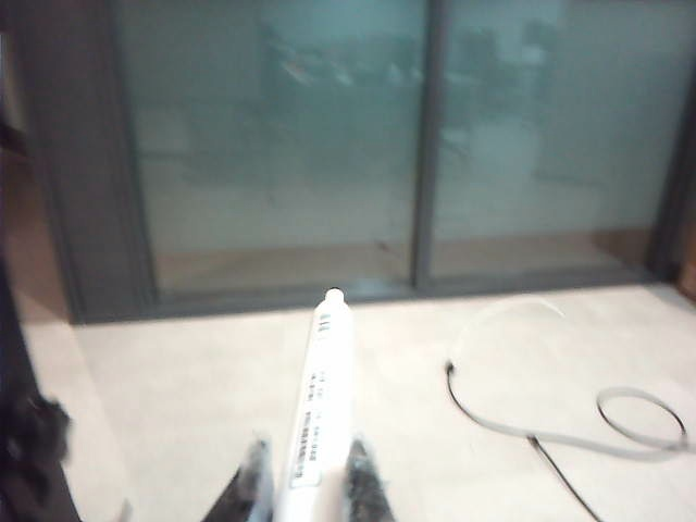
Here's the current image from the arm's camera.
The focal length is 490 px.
Of the pale floor at (197,381) and the spot at (308,255), the lower depth value goes to the pale floor at (197,381).
Of the spot at (650,203) and the spot at (568,443), the lower depth value goes to the spot at (568,443).
Of the spot at (402,361) and the spot at (399,288), the lower depth value goes to the spot at (402,361).
The real-world distance between the spot at (497,145) and the pale floor at (197,381) is approximately 1.28 m.
Relative to the camera, the spot at (591,28) sits at a depth of 1.66 m.
Judging by eye, the spot at (497,145) is 1.77 m from the camera.
The spot at (308,255) lies at a distance from the spot at (399,288) of about 0.39 m.
